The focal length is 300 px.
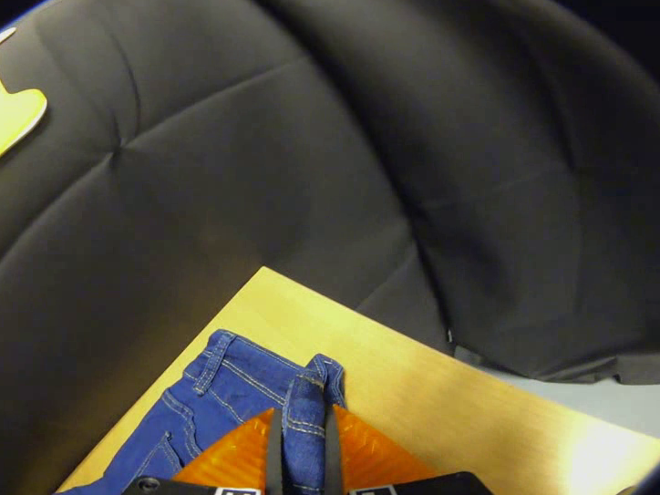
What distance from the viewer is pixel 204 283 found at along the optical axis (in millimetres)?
303

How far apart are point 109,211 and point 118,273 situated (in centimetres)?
7.1

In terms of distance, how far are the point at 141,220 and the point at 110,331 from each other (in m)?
0.136

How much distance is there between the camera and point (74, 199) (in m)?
0.191

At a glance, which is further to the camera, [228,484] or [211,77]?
[211,77]

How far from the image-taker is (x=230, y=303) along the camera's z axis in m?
0.322

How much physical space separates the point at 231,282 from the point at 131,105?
265 millimetres

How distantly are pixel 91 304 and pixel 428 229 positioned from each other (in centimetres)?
52.6

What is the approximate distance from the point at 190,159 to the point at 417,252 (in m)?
0.449

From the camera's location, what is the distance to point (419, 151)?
41.8 centimetres

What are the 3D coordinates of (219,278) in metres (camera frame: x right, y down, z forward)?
(-0.127, 0.039, 0.316)

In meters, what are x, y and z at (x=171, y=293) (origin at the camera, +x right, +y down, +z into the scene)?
(-0.169, 0.053, 0.275)

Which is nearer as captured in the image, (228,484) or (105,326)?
(228,484)

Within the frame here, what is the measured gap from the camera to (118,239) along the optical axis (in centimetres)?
22.9

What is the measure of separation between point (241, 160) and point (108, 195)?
0.519ft

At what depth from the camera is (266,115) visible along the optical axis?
33.5cm

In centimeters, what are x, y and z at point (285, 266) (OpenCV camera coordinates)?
(-5.9, 2.9, 38.4)

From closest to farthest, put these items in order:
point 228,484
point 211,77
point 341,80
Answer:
point 228,484
point 211,77
point 341,80

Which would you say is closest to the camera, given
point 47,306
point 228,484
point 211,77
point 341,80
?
point 228,484

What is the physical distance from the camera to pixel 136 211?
240 millimetres

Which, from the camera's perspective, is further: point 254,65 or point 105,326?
point 254,65

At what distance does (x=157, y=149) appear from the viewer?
0.250 meters

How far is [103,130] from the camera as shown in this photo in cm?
20.4
